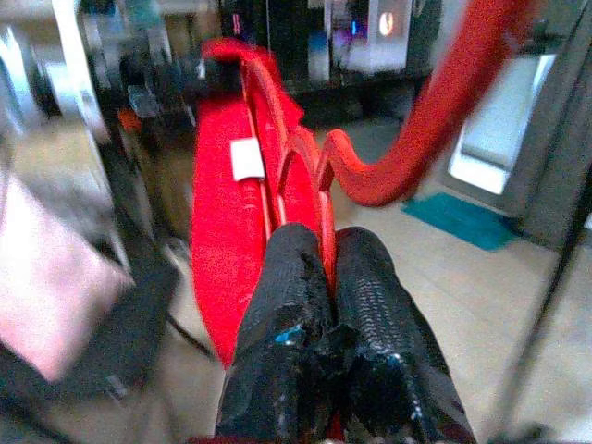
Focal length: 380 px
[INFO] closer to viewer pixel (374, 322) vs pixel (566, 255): Pixel (374, 322)
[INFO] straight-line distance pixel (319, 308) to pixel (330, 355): 0.8 cm
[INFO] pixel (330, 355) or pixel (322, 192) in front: Pixel (330, 355)
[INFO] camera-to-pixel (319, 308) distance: 6.4 cm
